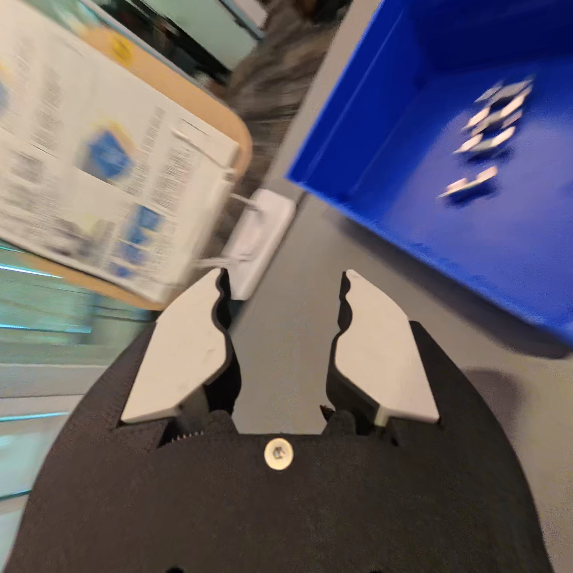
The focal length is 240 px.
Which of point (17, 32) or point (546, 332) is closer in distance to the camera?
point (546, 332)

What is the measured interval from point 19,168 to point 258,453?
0.477 m

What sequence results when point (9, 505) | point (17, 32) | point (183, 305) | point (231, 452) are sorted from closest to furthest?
point (231, 452), point (183, 305), point (17, 32), point (9, 505)

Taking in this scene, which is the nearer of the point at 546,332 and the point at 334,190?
the point at 546,332

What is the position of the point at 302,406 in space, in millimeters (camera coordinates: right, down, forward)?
(21, 159, 318)

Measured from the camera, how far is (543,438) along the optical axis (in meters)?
0.166

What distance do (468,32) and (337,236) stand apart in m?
0.233

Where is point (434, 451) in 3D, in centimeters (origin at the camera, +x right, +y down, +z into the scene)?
(3.3, 3.7, 5.4)

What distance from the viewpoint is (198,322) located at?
0.089 metres

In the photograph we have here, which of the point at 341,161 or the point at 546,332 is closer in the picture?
the point at 546,332

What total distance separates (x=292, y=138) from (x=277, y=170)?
0.239 ft

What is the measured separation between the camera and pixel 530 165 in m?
0.205

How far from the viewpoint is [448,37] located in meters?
0.249

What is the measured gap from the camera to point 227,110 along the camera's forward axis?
12.97 inches

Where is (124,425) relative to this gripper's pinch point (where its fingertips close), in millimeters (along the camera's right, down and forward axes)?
(-39, 43, -85)

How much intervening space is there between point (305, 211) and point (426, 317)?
26.5cm

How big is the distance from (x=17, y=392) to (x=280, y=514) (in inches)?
147.22

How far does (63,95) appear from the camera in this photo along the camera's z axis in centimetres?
29.4

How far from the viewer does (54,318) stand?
141.99 inches

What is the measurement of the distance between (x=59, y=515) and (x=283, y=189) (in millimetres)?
509

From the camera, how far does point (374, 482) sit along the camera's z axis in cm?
4.6

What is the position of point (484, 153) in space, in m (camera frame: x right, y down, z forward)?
(0.190, -0.127, 0.231)

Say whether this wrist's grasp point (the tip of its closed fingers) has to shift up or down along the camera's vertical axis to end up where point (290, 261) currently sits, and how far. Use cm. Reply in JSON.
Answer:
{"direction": "up", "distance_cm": 3.4}

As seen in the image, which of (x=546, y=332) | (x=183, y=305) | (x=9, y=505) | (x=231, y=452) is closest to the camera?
(x=231, y=452)

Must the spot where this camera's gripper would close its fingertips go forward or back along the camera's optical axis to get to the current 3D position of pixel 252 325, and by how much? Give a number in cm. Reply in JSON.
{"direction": "forward", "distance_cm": 30.4}

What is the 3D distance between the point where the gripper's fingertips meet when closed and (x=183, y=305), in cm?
6.4

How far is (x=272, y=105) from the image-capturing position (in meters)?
2.386
